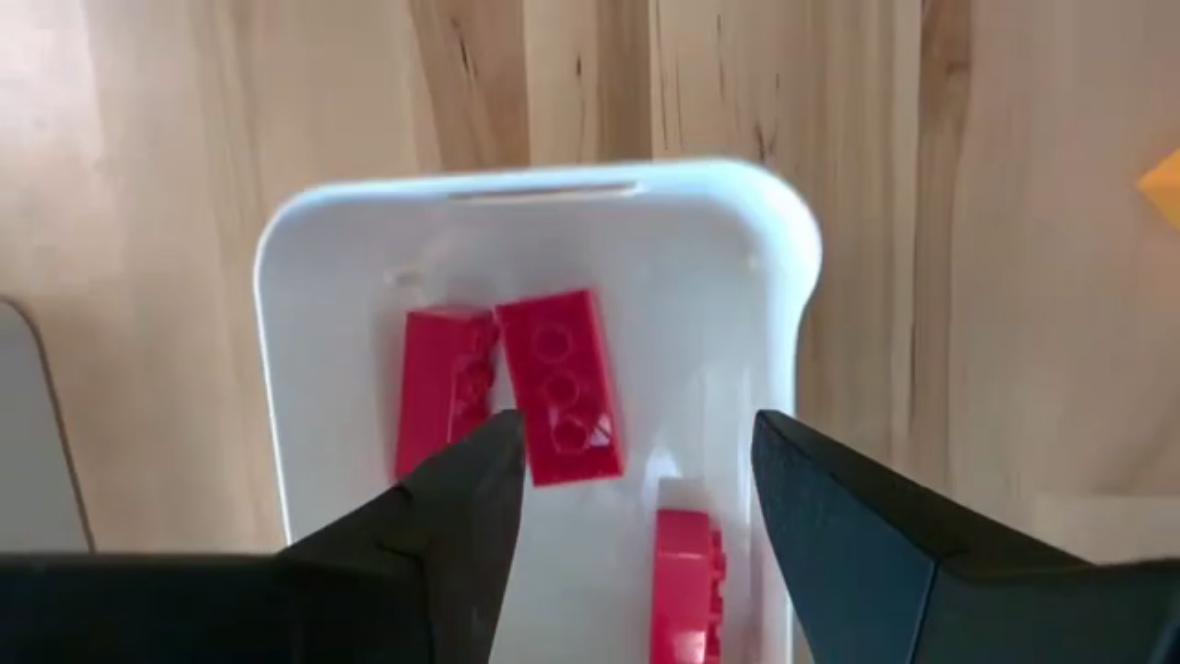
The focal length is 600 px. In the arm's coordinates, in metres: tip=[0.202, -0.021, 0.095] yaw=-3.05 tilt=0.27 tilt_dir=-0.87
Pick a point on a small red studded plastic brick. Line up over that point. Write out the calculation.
Small red studded plastic brick: pixel (690, 554)
Going straight down, the gripper lands at: (672, 351)
Error right in the picture ≈ 0.008 m
Error up in the picture ≈ -0.065 m
Picture right, in the arm's axes = (cos(yaw), sin(yaw)) = (cos(-3.05), sin(-3.05)) = (-0.996, -0.091)
Picture up, in the arm's axes = (-sin(yaw), cos(yaw)) = (0.091, -0.996)
Move = error right * picture right + error up * picture up = 0.008 * (-0.996, -0.091) + (-0.065) * (0.091, -0.996) = (-0.014, 0.064) m
Target = tip + move = (0.202, -0.021) + (-0.014, 0.064) = (0.188, 0.043) m
Distance to move = sqrt((-0.014)^2 + 0.064^2) = 0.066 m
Lined up to begin with (within 0.02 m)? 0.066 >= 0.02, so no
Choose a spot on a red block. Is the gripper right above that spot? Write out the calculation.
Red block: pixel (550, 325)
Going straight down, the gripper lands at: (672, 351)
Error right in the picture ≈ -0.040 m
Error up in the picture ≈ 0.012 m
Picture right, in the arm's axes = (cos(yaw), sin(yaw)) = (cos(-3.05), sin(-3.05)) = (-0.996, -0.091)
Picture up, in the arm's axes = (-sin(yaw), cos(yaw)) = (0.091, -0.996)
Move = error right * picture right + error up * picture up = -0.040 * (-0.996, -0.091) + 0.012 * (0.091, -0.996) = (0.041, -0.008) m
Target = tip + move = (0.202, -0.021) + (0.041, -0.008) = (0.243, -0.029) m
Distance to move = sqrt(0.041^2 + (-0.008)^2) = 0.042 m
Lined up (within 0.02 m)? 0.042 >= 0.02, so no
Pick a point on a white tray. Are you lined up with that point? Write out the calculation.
White tray: pixel (686, 237)
Going straight down, the gripper lands at: (672, 351)
Error right in the picture ≈ 0.005 m
Error up in the picture ≈ 0.042 m
Picture right, in the arm's axes = (cos(yaw), sin(yaw)) = (cos(-3.05), sin(-3.05)) = (-0.996, -0.091)
Picture up, in the arm's axes = (-sin(yaw), cos(yaw)) = (0.091, -0.996)
Move = error right * picture right + error up * picture up = 0.005 * (-0.996, -0.091) + 0.042 * (0.091, -0.996) = (-0.001, -0.042) m
Target = tip + move = (0.202, -0.021) + (-0.001, -0.042) = (0.201, -0.063) m
Distance to move = sqrt((-0.001)^2 + (-0.042)^2) = 0.042 m
Lined up (within 0.02 m)? 0.042 >= 0.02, so no
